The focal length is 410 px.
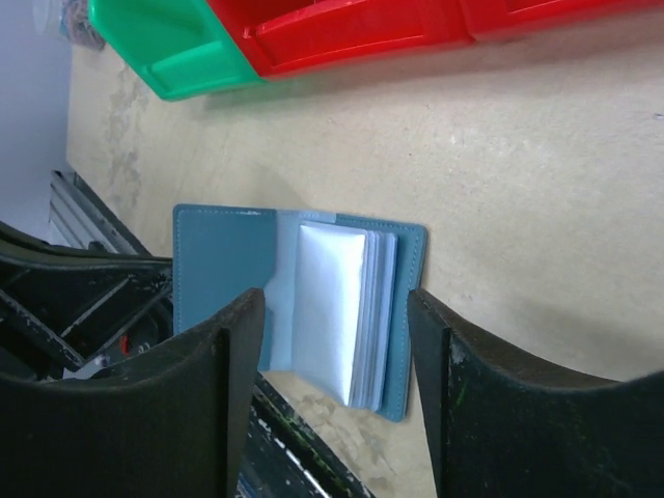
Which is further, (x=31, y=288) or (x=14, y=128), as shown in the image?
(x=14, y=128)

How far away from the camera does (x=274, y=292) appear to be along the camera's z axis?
0.251 metres

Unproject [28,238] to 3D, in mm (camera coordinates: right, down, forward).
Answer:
(-187, -10, 242)

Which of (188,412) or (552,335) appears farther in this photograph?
(552,335)

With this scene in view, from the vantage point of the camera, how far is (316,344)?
229 millimetres

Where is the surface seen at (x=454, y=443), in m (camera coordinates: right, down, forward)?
(0.026, 0.042, 0.090)

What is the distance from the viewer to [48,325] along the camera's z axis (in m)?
0.225

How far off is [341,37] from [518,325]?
5.69 inches

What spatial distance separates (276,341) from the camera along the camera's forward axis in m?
0.254

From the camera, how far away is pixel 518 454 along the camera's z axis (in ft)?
0.202

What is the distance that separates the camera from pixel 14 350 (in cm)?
21.4

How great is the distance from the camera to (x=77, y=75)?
0.519m

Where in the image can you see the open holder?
(223, 270)

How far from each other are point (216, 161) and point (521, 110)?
22.8cm

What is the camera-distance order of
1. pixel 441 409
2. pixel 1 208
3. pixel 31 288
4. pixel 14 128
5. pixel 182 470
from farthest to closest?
pixel 1 208, pixel 14 128, pixel 31 288, pixel 441 409, pixel 182 470

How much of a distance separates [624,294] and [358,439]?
0.526ft

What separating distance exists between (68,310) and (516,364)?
25.0 cm

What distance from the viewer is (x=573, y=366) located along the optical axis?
158mm
